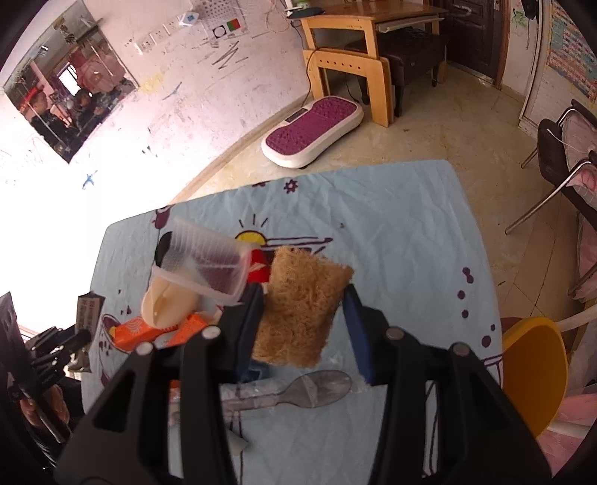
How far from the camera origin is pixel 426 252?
180 mm

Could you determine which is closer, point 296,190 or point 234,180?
point 296,190

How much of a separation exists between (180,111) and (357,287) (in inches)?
54.12

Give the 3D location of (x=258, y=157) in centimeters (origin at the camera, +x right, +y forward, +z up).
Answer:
(-28.8, 141.5, 51.1)

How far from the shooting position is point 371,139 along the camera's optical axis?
1258 mm

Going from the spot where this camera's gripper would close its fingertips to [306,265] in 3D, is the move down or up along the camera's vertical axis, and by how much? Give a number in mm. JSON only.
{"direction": "up", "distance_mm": 23}

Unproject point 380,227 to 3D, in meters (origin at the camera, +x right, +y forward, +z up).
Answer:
(0.071, 0.202, 0.008)

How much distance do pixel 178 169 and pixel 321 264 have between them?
4.862 feet

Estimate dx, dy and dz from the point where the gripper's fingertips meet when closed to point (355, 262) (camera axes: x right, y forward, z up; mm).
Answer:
(45, 65, 14)

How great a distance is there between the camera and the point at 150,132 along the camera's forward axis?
99.6 centimetres

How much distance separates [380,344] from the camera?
7.1 centimetres

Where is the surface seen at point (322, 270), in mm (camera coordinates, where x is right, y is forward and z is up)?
(10, 109, -16)

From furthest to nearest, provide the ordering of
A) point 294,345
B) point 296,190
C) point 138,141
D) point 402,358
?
point 138,141 > point 296,190 > point 294,345 > point 402,358

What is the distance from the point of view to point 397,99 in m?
1.191

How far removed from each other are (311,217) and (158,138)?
1306 millimetres

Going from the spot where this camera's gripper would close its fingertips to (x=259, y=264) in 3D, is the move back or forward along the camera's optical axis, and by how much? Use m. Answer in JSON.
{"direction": "forward", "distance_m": 0.069}

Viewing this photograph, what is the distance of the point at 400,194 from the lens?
0.693 ft

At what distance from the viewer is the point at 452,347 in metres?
0.063

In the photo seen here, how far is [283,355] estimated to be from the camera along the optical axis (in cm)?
10.8

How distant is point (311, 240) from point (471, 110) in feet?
6.144

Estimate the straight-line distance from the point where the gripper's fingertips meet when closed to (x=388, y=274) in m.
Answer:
0.088

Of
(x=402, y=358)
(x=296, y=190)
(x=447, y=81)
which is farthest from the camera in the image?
(x=447, y=81)

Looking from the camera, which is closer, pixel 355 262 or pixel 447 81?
pixel 355 262

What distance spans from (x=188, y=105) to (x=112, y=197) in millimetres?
716

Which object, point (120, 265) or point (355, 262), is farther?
point (120, 265)

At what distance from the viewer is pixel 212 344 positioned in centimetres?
6.7

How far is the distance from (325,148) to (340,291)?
125.8 centimetres
